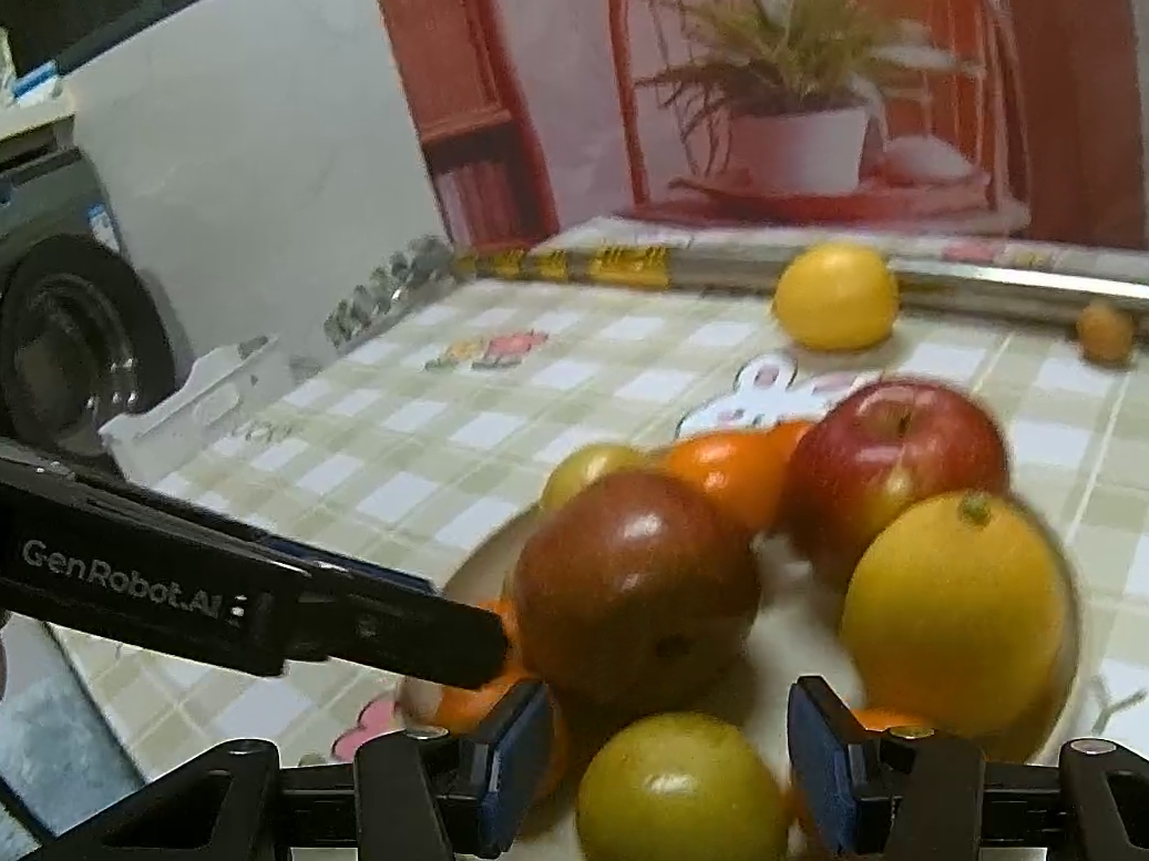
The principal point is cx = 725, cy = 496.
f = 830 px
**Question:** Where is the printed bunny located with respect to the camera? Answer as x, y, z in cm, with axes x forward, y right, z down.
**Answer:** (38.9, 4.4, -5.2)

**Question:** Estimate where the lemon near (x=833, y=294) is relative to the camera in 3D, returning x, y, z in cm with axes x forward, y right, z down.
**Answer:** (38.4, 7.6, -10.0)

